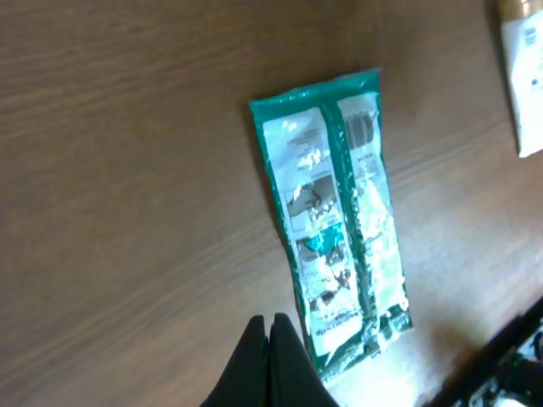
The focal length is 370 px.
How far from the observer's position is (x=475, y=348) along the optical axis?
1.740 ft

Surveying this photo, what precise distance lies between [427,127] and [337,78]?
0.472ft

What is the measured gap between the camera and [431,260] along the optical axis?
17.85 inches

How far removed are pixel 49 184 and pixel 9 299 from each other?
8.1 cm

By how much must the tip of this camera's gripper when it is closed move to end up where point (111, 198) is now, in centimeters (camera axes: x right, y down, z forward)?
(-11.7, -3.8, 17.4)

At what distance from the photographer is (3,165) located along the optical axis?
9.28 inches

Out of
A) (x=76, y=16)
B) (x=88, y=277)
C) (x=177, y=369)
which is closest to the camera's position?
(x=76, y=16)

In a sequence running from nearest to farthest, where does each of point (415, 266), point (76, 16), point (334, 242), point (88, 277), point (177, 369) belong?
point (76, 16), point (88, 277), point (177, 369), point (334, 242), point (415, 266)

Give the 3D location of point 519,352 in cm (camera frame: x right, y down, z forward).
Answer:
(36.9, 22.1, 54.0)

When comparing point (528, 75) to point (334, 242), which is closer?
point (334, 242)

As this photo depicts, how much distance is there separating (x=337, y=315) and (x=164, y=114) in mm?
255

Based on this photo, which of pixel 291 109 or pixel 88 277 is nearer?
pixel 88 277

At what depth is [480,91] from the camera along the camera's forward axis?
1.498 feet

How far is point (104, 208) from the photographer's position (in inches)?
10.53

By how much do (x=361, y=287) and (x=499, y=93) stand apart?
0.32 metres

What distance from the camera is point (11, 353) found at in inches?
9.86

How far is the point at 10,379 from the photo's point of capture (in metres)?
0.25

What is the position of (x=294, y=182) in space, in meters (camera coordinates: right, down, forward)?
(0.020, -0.018, 0.324)

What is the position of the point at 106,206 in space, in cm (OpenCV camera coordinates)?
(-12.0, 0.2, 26.8)

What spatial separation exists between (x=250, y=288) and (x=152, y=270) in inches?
3.58

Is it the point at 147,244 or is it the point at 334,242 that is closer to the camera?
the point at 147,244

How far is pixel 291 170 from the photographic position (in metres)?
0.32

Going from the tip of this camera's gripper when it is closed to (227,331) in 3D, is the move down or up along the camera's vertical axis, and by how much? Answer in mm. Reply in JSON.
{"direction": "down", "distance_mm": 81}

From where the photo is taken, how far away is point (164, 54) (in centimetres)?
27.4

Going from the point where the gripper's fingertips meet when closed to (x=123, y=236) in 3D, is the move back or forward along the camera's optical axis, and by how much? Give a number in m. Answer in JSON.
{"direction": "forward", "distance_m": 0.181}

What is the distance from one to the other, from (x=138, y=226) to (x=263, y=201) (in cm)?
10.7

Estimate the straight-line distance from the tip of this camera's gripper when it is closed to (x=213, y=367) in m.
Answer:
0.26
